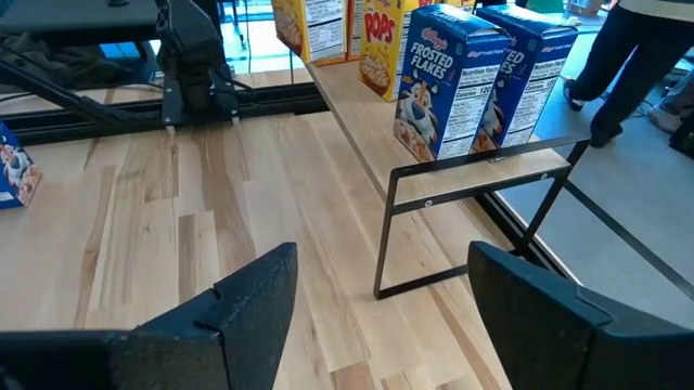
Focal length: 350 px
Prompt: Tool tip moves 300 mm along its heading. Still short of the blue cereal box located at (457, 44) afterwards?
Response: no

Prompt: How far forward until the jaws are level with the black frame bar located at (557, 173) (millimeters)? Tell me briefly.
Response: 239 mm ahead.

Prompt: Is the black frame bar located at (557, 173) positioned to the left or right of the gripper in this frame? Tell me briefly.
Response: Right!

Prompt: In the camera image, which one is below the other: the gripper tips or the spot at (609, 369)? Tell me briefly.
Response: In the camera image, the spot at (609, 369) is below the gripper tips.

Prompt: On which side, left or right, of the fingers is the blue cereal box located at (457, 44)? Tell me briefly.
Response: Right, as far as I can tell.

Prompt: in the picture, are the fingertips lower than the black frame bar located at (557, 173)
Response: Yes.

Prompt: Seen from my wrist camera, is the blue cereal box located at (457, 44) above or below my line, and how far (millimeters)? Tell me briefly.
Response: Target offset 69 mm up.

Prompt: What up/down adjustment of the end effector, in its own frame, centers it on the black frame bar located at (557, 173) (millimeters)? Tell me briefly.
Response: Go 47 mm down.

